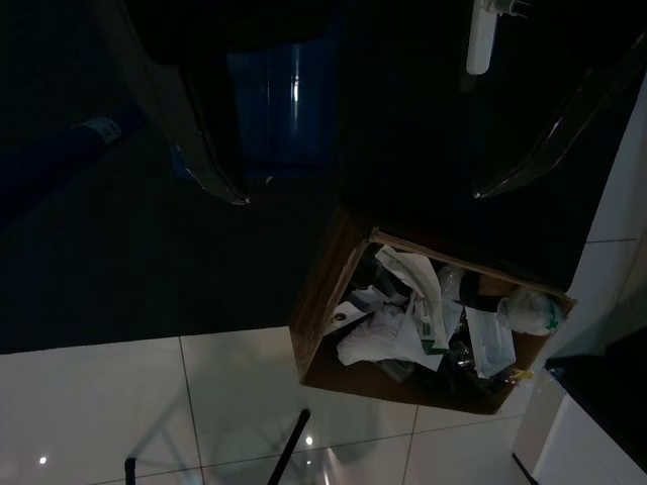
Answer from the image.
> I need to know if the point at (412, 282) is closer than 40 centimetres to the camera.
no
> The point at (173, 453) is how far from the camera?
Approximately 88.9 centimetres.
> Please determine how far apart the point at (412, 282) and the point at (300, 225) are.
Roughly 21.2 centimetres in a straight line.
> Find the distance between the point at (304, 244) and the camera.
Estimated at 70.8 centimetres.
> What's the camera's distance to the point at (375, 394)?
Roughly 68.9 centimetres.
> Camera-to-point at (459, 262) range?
Looks like 61.6 centimetres.
